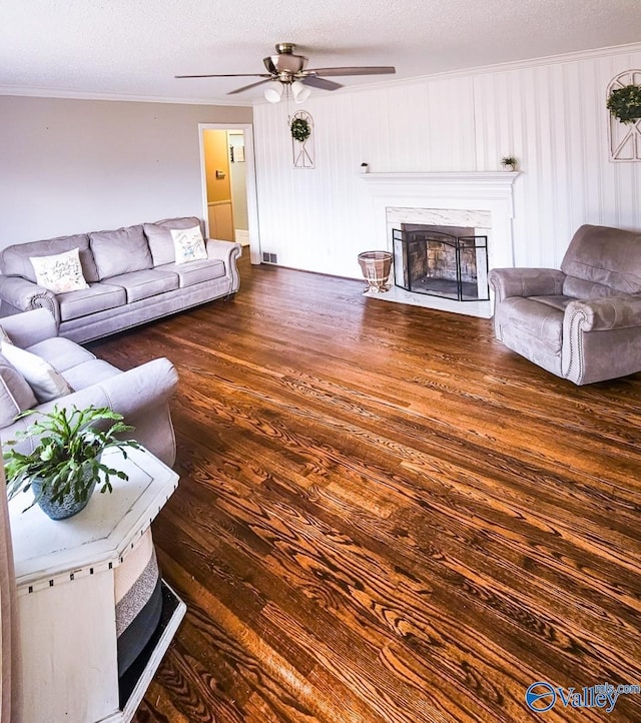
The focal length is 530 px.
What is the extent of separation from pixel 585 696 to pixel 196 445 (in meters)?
2.24

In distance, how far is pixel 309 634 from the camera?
1882mm

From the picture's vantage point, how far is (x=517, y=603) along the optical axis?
197cm

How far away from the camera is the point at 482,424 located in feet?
10.8

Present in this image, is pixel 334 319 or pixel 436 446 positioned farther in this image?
pixel 334 319

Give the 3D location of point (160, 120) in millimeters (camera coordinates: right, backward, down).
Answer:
(-1979, -6547, -2984)

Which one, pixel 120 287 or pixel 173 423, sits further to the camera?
pixel 120 287

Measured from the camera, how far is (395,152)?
20.3ft

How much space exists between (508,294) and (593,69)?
7.08 ft

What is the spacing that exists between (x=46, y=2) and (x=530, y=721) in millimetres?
3751

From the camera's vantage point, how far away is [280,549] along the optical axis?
2.30m

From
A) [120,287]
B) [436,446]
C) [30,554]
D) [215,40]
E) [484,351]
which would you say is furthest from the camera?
[120,287]

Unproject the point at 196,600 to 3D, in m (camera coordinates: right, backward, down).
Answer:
(-0.48, -2.03, 0.92)

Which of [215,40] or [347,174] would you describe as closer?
[215,40]

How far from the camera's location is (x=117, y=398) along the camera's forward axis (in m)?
2.38

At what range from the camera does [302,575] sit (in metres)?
2.15

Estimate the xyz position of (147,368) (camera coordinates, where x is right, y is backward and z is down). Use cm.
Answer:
(-84, -257, 3)

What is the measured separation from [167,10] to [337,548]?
3000mm

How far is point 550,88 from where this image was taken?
15.9 feet

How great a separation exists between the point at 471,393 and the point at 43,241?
448 cm

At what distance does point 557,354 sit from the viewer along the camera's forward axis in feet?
12.2

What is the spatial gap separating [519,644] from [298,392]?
2321 millimetres

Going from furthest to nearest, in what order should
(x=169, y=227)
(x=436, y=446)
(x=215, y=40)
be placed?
(x=169, y=227) → (x=215, y=40) → (x=436, y=446)
